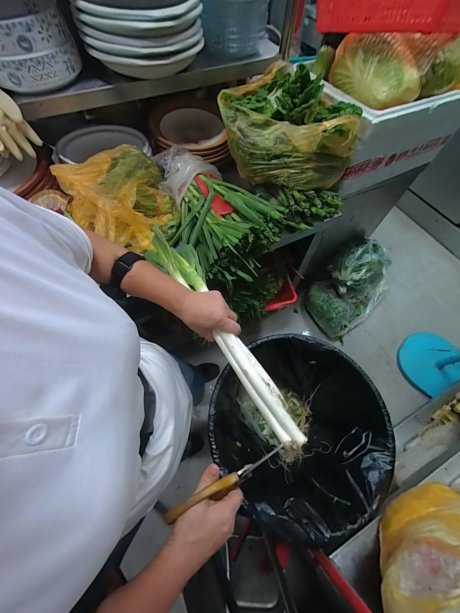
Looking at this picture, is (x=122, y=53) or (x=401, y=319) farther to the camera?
(x=401, y=319)

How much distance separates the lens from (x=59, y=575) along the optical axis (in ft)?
0.471

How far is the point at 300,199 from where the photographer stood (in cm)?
73.1

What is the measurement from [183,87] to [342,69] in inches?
21.28

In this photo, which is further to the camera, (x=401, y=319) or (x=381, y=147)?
(x=401, y=319)

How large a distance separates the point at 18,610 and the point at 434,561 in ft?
1.909

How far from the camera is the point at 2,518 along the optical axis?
13.0 cm

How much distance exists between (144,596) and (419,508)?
2.185 ft

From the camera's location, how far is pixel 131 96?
0.746 metres

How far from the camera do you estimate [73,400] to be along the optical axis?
0.177 m

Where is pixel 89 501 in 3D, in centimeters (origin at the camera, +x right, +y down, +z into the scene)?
(-10.2, 14.1, 16.5)

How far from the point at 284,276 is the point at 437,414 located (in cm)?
102.1

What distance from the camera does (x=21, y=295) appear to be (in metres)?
0.169

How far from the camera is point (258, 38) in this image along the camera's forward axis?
0.738 meters

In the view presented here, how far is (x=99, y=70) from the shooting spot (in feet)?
2.375

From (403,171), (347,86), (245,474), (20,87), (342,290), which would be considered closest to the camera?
(245,474)

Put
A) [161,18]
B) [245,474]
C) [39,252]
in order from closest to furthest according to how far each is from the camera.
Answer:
[39,252], [245,474], [161,18]

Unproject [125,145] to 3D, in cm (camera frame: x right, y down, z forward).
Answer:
(-32.6, -50.3, 71.2)

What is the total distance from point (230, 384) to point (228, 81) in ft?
3.392

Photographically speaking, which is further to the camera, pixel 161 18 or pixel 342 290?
pixel 342 290

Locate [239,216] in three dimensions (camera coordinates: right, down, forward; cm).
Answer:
(2.7, -25.8, 65.1)

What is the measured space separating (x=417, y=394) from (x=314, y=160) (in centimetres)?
150.1

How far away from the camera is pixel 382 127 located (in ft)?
2.352
